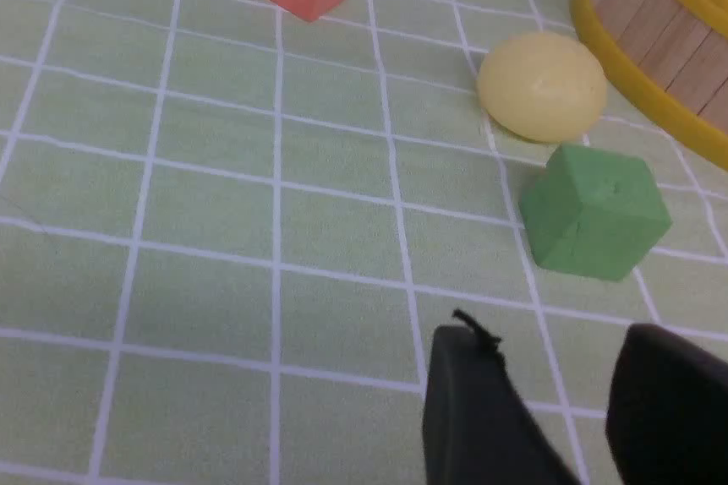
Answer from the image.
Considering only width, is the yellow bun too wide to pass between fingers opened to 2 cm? yep
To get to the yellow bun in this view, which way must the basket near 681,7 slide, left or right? left
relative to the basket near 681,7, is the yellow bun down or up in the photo down
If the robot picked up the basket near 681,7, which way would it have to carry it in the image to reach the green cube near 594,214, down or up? down
